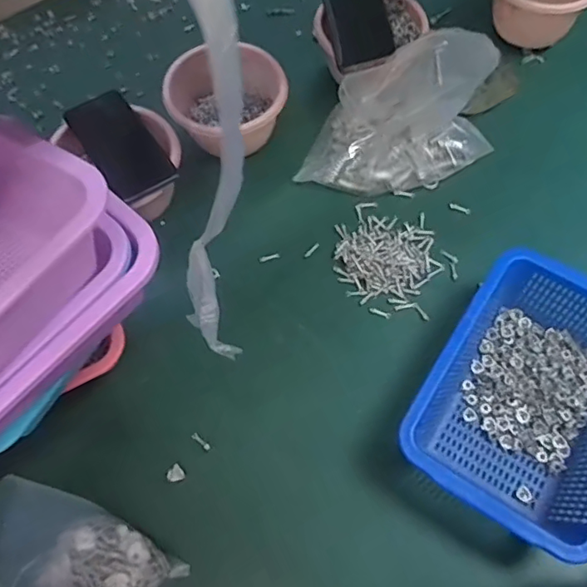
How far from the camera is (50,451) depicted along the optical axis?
65.5cm

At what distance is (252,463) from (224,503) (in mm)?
47

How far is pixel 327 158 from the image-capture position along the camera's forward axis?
715 mm

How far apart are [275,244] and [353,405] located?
0.219 metres

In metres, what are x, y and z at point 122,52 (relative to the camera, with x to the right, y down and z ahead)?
(-0.252, -0.356, 0.818)

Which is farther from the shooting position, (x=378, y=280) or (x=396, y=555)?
(x=378, y=280)

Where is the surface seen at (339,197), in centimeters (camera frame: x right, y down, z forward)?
(6.0, -12.4, 69.9)

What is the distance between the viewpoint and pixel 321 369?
61.3 cm

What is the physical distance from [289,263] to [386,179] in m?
0.167

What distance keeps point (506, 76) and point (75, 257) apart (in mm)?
646

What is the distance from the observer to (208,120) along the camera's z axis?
689 millimetres

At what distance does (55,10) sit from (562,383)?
2.917 feet

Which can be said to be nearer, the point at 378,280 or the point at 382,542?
the point at 382,542

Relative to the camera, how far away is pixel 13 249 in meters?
0.428

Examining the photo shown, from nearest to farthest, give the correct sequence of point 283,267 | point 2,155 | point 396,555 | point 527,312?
point 2,155, point 396,555, point 527,312, point 283,267

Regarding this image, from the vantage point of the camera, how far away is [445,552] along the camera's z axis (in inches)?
20.98

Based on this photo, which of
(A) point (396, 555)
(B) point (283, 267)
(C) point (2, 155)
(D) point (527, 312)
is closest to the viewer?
(C) point (2, 155)

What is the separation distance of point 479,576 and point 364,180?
463mm

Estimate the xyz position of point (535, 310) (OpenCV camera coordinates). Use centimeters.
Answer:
(27.4, 1.9, 59.8)

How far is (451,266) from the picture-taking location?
0.656m

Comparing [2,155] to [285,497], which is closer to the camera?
[2,155]

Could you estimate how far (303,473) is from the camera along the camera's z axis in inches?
22.31

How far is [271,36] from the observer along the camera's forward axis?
831mm
